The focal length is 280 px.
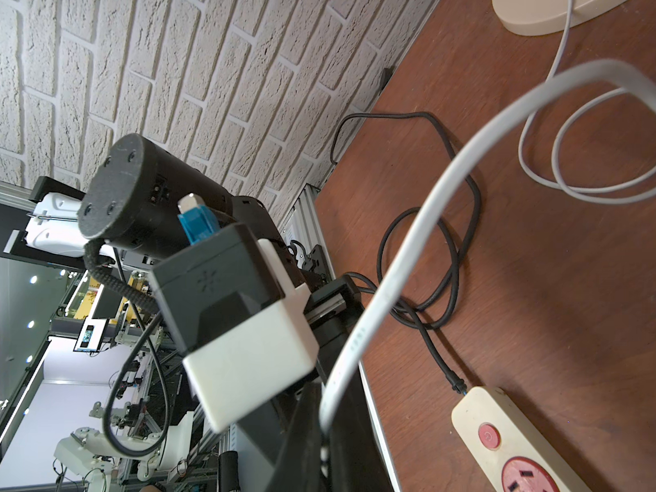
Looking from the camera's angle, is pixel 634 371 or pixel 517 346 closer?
pixel 634 371

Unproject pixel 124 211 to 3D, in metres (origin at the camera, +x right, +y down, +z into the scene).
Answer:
(-0.108, -0.017, 0.147)

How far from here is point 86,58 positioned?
1.541 ft

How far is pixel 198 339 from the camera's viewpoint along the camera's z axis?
3.35 inches

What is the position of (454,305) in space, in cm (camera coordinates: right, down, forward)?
(13.5, 5.9, 29.6)

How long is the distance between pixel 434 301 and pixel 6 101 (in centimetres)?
78.7

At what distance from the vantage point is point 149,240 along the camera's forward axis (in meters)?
0.166

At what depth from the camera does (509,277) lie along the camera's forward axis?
0.266 m

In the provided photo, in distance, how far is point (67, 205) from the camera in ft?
1.131

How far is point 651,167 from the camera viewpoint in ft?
0.663

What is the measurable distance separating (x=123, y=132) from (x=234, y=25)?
0.299 meters

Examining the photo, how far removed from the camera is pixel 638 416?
0.593ft

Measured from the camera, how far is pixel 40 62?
0.463 m

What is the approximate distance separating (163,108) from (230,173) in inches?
6.76

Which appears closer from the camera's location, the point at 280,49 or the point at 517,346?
the point at 517,346

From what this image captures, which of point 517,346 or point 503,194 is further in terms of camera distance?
point 503,194

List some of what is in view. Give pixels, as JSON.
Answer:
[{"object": "white cord", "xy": [414, 238]}]

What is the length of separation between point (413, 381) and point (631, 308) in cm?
20.3
